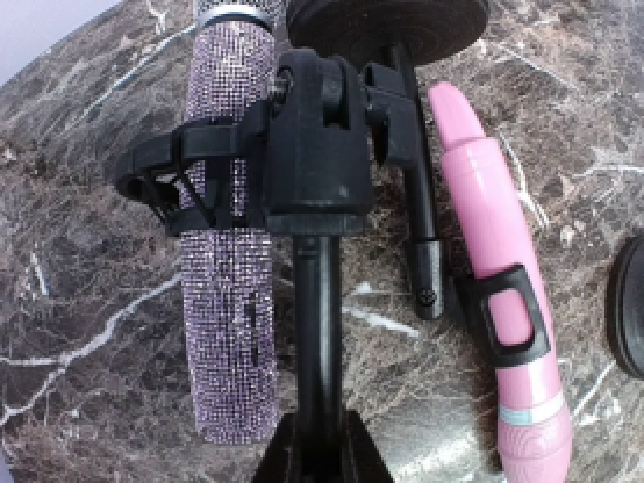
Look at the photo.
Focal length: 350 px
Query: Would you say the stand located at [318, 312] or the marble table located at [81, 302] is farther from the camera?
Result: My answer is the marble table.
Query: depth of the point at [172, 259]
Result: 20.1cm.
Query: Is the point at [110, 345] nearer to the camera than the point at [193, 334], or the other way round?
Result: Going with the point at [193, 334].
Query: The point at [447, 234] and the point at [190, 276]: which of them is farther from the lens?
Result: It would be the point at [447, 234].
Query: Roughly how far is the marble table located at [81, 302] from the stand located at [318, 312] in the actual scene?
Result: Around 21.1cm.
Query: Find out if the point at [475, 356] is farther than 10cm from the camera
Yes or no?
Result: yes
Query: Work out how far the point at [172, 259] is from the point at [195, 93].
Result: That's roughly 11.0cm.
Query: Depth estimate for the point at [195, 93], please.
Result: I'd estimate 12.8cm.
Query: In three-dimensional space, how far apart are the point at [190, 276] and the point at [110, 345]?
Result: About 12.5cm.
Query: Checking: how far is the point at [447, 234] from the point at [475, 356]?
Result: Estimated: 7.5cm.
